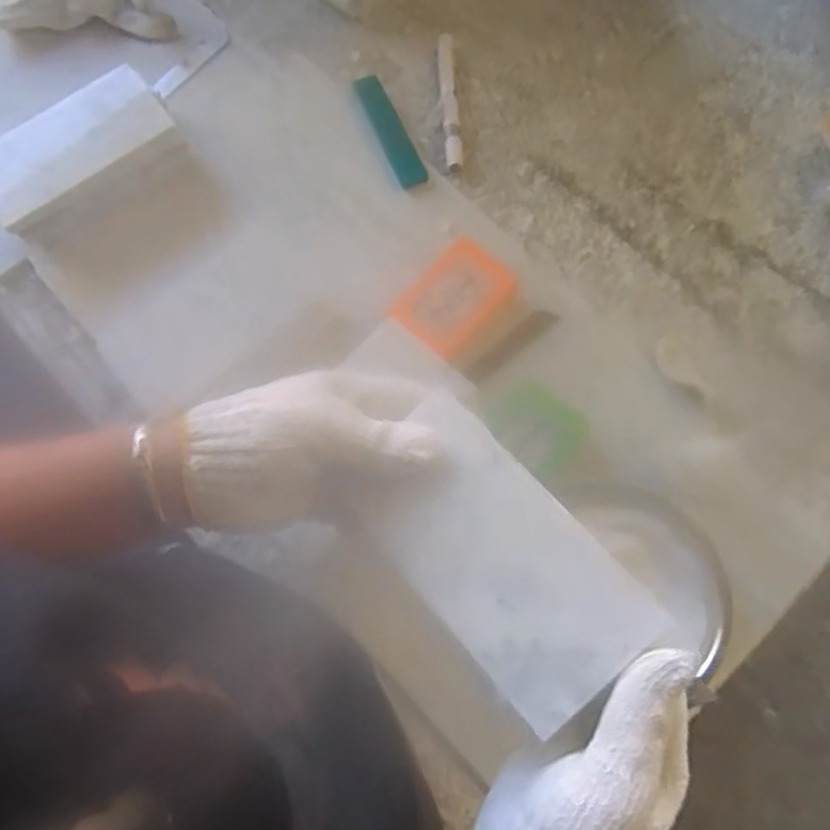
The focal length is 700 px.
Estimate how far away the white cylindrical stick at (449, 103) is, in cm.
60.9
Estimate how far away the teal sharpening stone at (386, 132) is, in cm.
60.0
